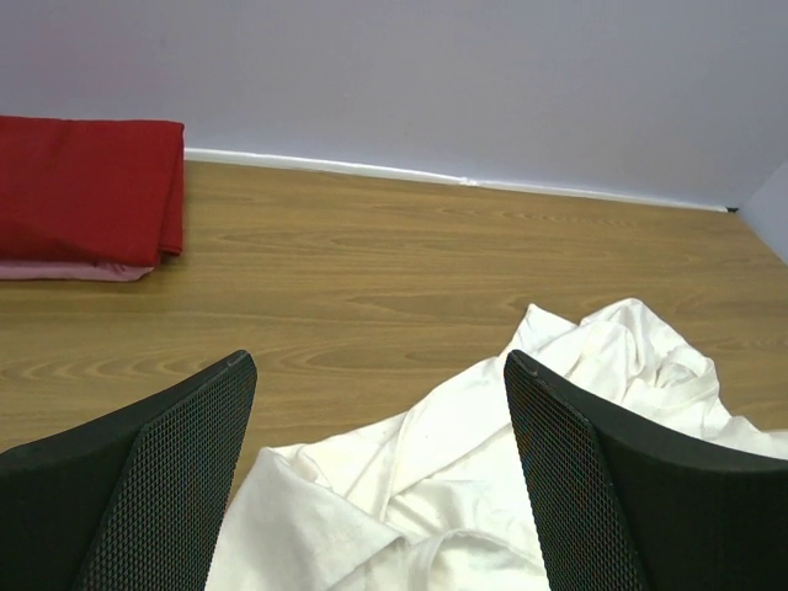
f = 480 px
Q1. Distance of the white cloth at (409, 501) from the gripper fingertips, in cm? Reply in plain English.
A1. Distance from the fingertips to the white cloth at (409, 501): 25.5cm.

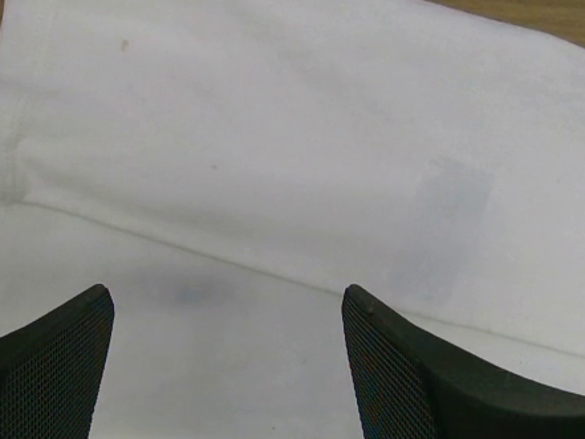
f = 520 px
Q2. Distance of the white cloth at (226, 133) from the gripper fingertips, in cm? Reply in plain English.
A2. Distance from the fingertips to the white cloth at (226, 133): 9.1cm.

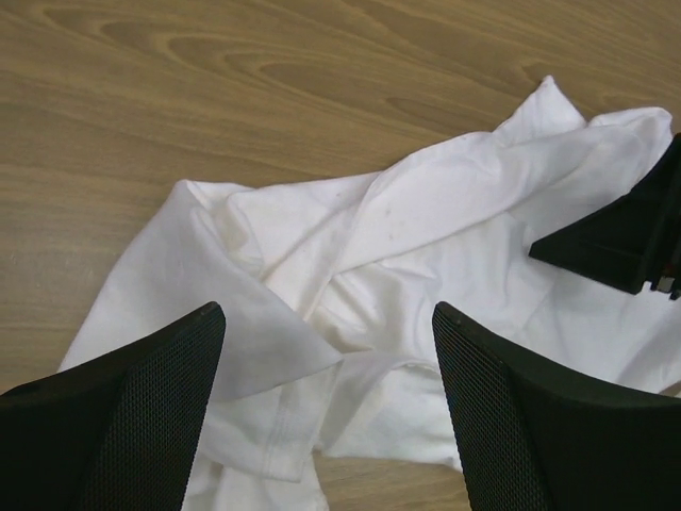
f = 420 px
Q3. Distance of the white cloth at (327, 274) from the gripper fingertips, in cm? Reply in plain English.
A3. Distance from the fingertips to the white cloth at (327, 274): 10.4cm.

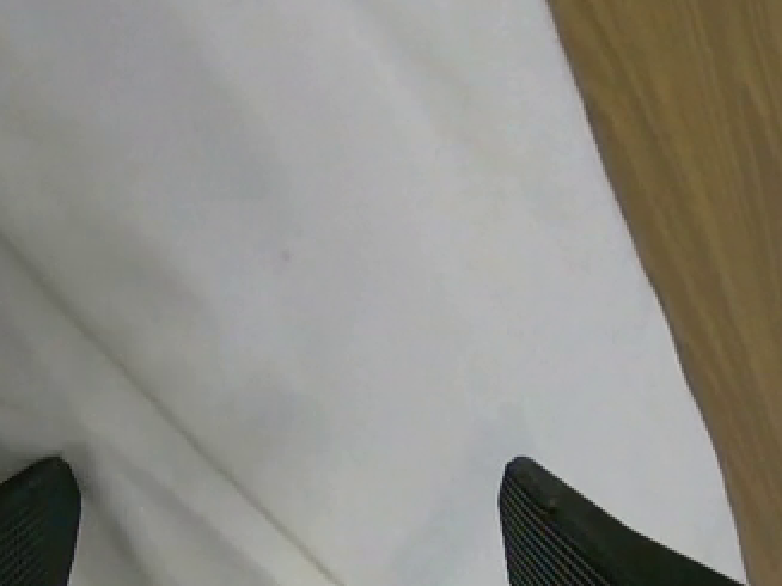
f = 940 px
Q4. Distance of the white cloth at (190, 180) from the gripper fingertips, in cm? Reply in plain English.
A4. Distance from the fingertips to the white cloth at (190, 180): 5.7cm.

